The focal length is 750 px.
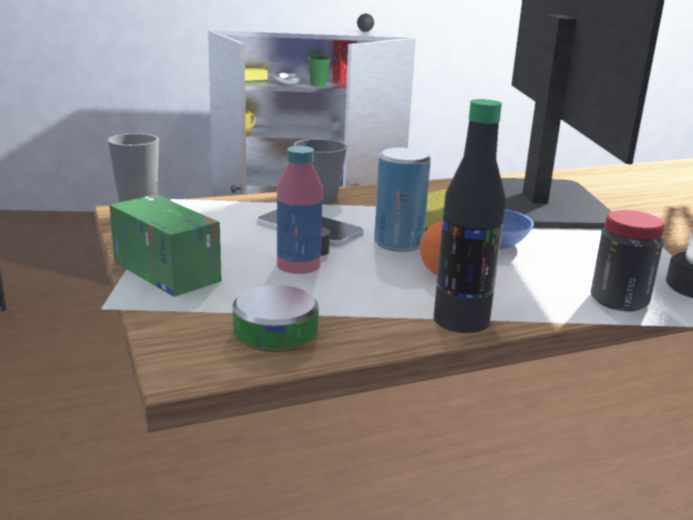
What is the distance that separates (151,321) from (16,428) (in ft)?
4.94

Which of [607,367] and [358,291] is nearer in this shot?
[358,291]

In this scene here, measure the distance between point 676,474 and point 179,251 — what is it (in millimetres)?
1674

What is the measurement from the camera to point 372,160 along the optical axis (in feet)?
8.72

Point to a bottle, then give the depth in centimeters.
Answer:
(299,214), 85.6 centimeters

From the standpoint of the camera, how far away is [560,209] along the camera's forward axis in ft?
3.67

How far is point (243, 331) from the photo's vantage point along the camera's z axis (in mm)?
714

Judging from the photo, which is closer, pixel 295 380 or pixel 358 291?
pixel 295 380

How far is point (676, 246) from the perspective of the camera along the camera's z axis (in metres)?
1.02

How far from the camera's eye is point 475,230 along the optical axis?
72.2 cm

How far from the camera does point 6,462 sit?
1906mm

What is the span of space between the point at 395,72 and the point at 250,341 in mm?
2054

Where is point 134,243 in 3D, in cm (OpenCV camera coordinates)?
(-24.0, -1.9, 84.5)

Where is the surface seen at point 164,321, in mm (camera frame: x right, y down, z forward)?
(-187, 63, 764)

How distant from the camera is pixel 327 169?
1096 millimetres

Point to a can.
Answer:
[275,318]

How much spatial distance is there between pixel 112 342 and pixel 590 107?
1.92 meters

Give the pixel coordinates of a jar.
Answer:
(627, 260)

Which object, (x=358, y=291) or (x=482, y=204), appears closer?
(x=482, y=204)

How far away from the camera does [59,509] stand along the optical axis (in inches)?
69.27
